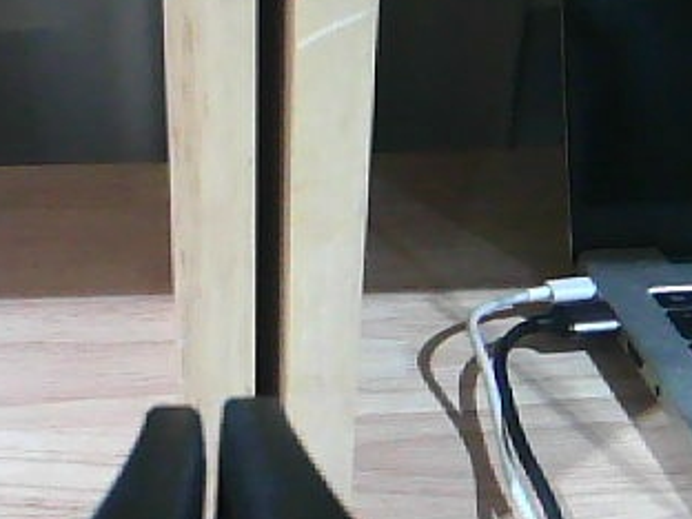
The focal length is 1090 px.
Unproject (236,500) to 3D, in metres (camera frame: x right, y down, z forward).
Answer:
(-0.009, 0.021, 0.096)

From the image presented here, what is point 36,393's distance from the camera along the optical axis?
379 millimetres

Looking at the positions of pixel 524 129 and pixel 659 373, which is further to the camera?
pixel 524 129

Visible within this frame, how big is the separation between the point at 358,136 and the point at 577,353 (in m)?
0.217

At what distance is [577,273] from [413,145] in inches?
7.97

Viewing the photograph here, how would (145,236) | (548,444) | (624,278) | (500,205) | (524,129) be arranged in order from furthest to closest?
(524,129), (500,205), (145,236), (624,278), (548,444)

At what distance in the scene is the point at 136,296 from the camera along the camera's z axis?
1.430 feet

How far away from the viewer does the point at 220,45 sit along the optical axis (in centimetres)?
21.0

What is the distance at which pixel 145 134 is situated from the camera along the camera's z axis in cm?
61.9

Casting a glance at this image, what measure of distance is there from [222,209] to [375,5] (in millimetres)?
52

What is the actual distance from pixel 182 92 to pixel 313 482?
129mm

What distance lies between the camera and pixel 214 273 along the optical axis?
23.6 centimetres

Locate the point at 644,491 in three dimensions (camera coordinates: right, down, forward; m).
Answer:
(0.091, 0.071, 0.360)

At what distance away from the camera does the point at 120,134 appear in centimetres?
61.7

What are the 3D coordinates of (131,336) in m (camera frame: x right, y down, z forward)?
(-0.081, 0.029, 0.412)

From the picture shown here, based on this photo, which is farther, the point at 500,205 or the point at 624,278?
the point at 500,205

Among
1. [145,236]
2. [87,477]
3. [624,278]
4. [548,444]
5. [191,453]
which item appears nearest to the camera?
[191,453]

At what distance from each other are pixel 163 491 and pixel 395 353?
12.71 inches

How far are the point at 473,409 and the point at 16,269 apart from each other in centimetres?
19.5

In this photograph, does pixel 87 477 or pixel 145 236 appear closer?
pixel 87 477

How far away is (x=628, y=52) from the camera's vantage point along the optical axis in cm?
44.8

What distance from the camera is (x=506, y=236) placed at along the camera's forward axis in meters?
0.494

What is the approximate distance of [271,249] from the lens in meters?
0.245
